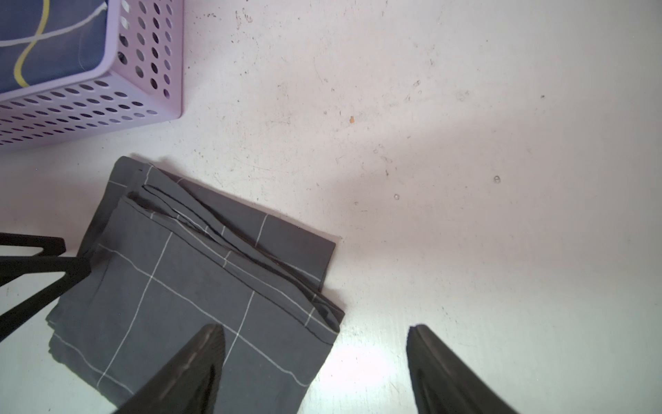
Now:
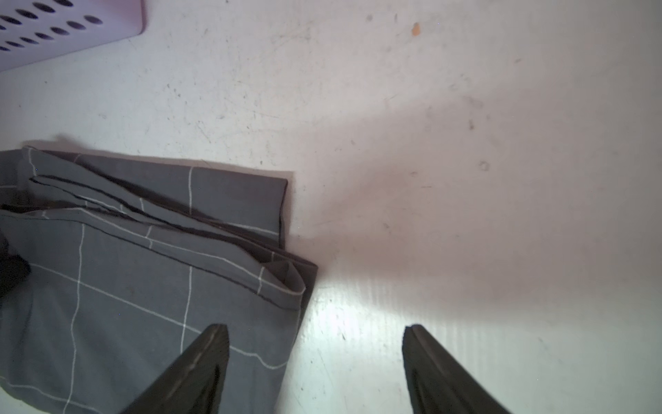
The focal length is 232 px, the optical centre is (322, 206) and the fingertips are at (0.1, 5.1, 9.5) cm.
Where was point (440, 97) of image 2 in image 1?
[368, 157]
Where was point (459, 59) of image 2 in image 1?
[377, 136]
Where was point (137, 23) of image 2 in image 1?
[177, 112]
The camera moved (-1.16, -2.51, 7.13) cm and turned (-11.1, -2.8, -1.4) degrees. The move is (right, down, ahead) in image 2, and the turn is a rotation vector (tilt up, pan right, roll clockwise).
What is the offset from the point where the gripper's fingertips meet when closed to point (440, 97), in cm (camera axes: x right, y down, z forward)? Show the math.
In image 1: (368, 157)
Lens distortion: small
Without the rotation = (368, 157) rotated by (11.1, 2.8, 1.4) degrees = (385, 108)
Disparity in x = 385 - 440 = -55 px
Pixels from centre = 385 - 322 = 63 px
Depth = (focal length * move right - pixels from centre * move ahead) / disparity = (232 * (-1.16) - 63 * 7.13) / (-55) = (-269.12 - 449.19) / (-55) = -718.31 / (-55) = 13.1 cm
Right of the camera ~ 6.7 cm
Down from the camera ~ -5.8 cm
From the fingertips = (right, down, depth) - fingertips = (6.7, -5.8, 13.1) - (0.1, 5.1, 9.5) = (6.6, -10.9, 3.6) cm
Between the fingers? no
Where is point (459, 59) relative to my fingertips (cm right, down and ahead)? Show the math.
In image 1: (377, 136)
Lens distortion: small
Without the rotation = (377, 136) rotated by (11.1, 2.8, 1.4) degrees = (397, 84)
Disparity in x = 397 - 459 = -62 px
Pixels from centre = 397 - 322 = 75 px
Depth = (focal length * move right - pixels from centre * move ahead) / disparity = (232 * (-1.16) - 75 * 7.13) / (-62) = (-269.12 - 534.75) / (-62) = -803.87 / (-62) = 13.0 cm
Right of the camera ~ 7.7 cm
Down from the camera ~ -7.7 cm
From the fingertips = (right, down, depth) - fingertips = (7.7, -7.7, 13.0) - (0.1, 5.1, 9.5) = (7.6, -12.8, 3.5) cm
Between the fingers? no
